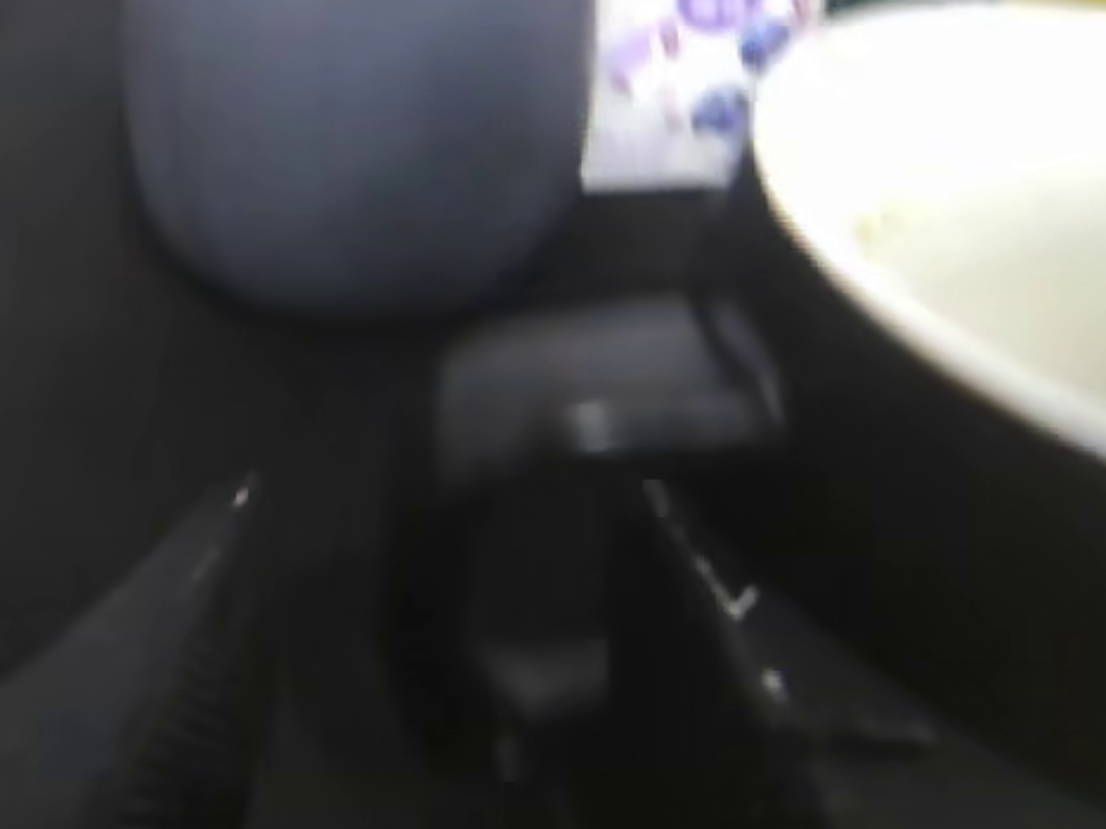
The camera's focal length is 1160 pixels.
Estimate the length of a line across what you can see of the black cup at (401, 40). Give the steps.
Actual size: about 8.3 cm
Edge pixels: (128, 40), (591, 40)
Apparent size = 591 - 128 = 463 px
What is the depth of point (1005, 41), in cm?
13.1
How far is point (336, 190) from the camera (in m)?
0.20
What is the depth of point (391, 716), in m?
0.15
